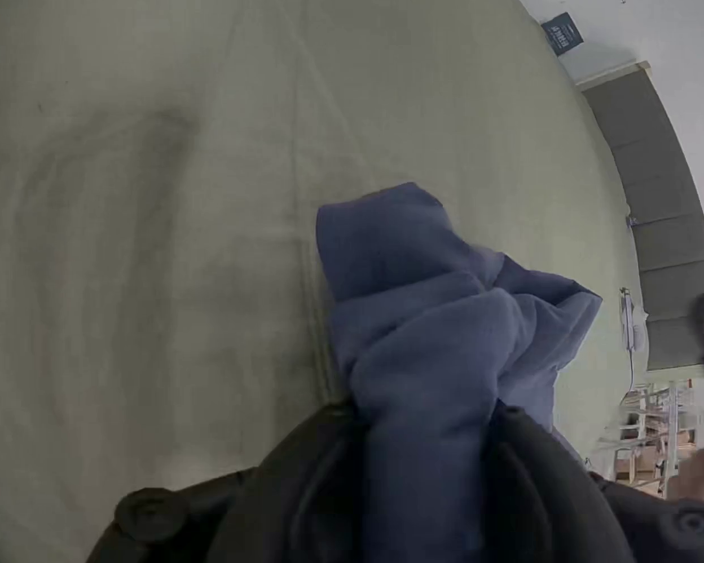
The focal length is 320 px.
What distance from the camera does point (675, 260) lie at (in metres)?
0.614

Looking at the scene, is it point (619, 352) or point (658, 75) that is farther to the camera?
point (658, 75)

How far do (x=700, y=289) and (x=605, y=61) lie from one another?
95.8 cm

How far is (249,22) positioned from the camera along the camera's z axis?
102 mm

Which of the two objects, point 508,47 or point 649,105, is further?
point 649,105

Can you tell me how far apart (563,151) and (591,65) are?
0.977 meters

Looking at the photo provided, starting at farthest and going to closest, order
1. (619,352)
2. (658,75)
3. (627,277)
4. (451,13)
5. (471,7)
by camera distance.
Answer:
(658,75), (627,277), (619,352), (471,7), (451,13)

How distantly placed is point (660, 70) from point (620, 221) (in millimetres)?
914

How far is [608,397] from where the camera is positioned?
1.343 feet

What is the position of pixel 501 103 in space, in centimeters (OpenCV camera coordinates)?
(14.1, -17.8, 25.8)

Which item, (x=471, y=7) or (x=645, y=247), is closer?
(x=471, y=7)

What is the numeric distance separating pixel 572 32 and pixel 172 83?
4.281ft

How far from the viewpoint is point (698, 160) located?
0.875 m

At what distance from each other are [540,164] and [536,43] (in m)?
0.514

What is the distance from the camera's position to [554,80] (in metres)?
0.517

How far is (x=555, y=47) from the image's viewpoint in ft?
2.587

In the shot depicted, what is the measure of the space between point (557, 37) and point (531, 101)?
88.4 centimetres

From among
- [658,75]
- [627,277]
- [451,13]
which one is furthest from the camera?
[658,75]

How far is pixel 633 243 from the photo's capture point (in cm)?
70.6

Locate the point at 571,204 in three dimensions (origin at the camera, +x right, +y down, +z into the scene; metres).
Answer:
(0.294, -0.105, 0.354)

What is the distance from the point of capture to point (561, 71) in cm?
65.2

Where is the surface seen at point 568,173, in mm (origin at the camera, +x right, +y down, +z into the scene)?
(321, -165, 385)

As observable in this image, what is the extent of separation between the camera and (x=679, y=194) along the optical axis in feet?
1.978
